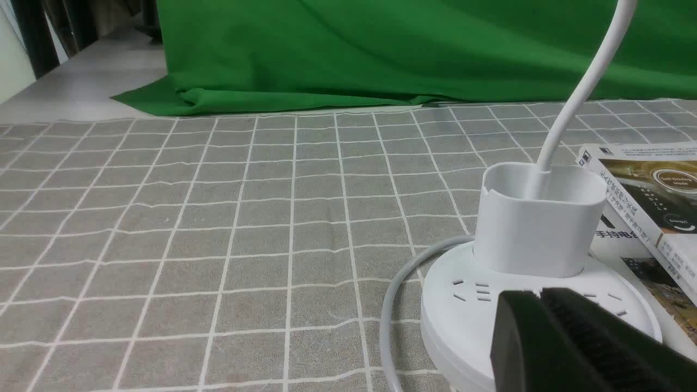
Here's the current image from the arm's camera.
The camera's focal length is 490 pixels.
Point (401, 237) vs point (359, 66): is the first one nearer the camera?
Yes.
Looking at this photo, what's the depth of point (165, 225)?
40.8 cm.
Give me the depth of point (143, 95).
64.6 cm.
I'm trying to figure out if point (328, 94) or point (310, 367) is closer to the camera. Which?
Point (310, 367).
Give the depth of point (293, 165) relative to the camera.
49.3 cm.
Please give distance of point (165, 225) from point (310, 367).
19.3 cm.
